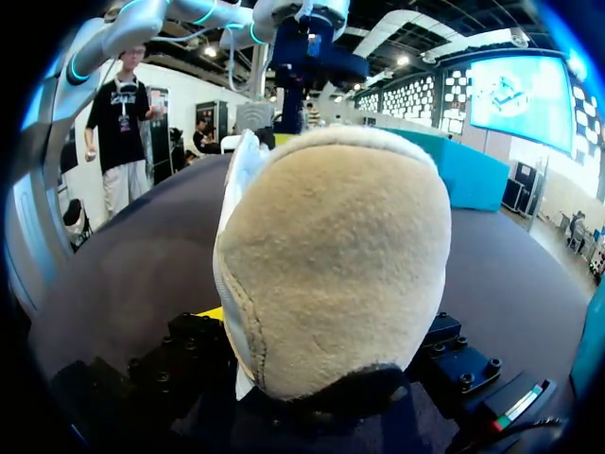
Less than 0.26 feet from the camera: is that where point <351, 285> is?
Yes.
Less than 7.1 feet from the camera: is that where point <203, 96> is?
No.
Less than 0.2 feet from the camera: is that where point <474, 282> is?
No.
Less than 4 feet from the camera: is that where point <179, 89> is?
No.
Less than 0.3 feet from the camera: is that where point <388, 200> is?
Yes.
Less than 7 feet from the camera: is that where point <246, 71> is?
No.
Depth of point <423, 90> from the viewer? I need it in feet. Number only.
14.5
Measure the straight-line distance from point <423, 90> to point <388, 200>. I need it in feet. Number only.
23.4
